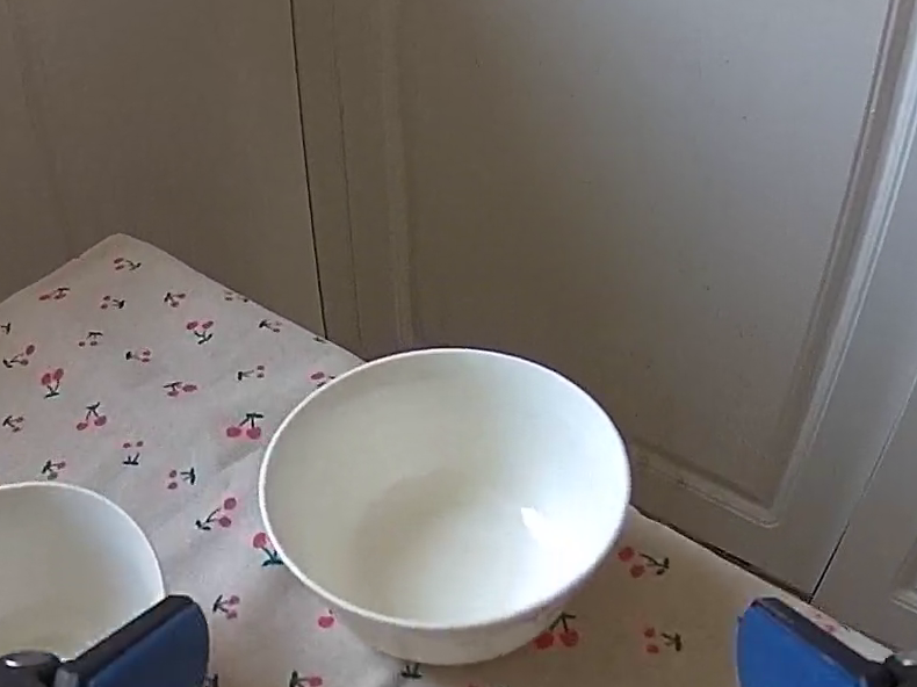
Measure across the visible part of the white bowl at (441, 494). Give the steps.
Physical size ≈ 10.6 cm
Edges: (334, 606), (556, 374)
Apparent size = √((556 − 334)² + (606 − 374)²) = 321 px
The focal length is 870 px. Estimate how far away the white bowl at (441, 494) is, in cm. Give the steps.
Distance from the camera = focal length × physical size / apparent size = 870 × 10.6 / 321 = 28.7 cm
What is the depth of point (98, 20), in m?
0.602
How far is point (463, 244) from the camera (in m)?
0.833
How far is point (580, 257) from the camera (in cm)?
74.8
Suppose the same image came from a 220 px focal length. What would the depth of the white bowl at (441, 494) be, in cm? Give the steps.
Distance from the camera = focal length × physical size / apparent size = 220 × 10.6 / 321 = 7.3 cm
